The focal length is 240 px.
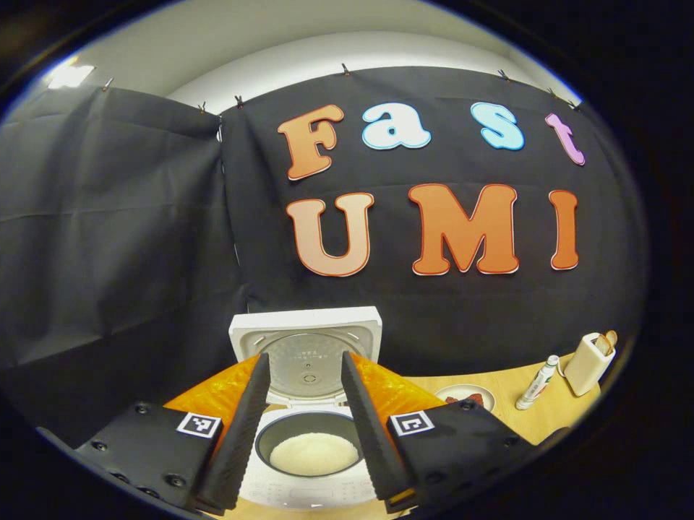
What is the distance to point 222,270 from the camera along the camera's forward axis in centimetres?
87.6

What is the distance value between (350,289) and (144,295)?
2.325ft

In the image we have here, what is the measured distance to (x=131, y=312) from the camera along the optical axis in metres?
0.438

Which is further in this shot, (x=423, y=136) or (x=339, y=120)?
(x=339, y=120)

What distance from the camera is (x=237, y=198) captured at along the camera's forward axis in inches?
37.16

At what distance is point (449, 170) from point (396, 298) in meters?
0.507

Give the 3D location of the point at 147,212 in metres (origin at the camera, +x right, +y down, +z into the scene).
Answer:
(-0.634, -0.184, 0.526)

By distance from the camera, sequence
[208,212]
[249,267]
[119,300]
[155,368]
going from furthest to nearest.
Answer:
[249,267] → [208,212] → [155,368] → [119,300]

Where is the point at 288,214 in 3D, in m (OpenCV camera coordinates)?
(-0.233, -0.209, 0.892)

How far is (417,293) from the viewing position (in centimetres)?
73.7

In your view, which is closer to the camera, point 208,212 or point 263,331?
point 263,331

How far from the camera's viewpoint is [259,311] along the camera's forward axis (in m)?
1.025

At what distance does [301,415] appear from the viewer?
0.373 metres

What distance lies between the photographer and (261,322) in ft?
1.053

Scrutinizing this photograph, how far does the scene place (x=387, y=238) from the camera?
2.465 ft

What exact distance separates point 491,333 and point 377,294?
1.478 ft

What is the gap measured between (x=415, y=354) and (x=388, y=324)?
0.168m
